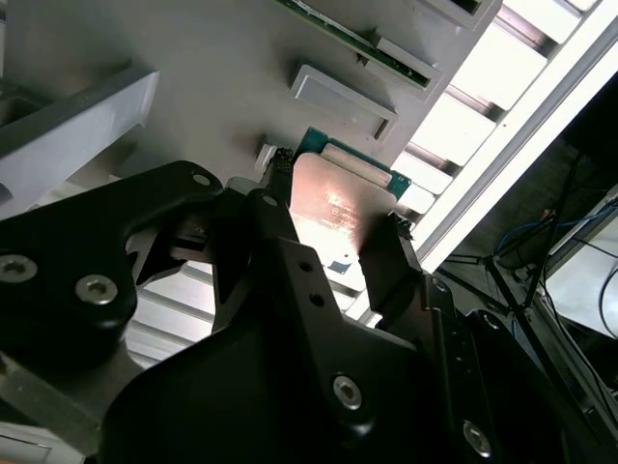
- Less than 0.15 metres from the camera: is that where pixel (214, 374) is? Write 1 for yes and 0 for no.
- 1
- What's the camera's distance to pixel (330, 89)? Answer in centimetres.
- approximately 19.7 centimetres
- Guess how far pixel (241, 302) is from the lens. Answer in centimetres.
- approximately 9.3 centimetres
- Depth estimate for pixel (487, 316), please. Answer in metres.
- approximately 0.112 metres
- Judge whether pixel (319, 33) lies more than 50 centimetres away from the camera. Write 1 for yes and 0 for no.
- 0
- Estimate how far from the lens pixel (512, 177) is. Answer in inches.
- approximately 9.5 inches
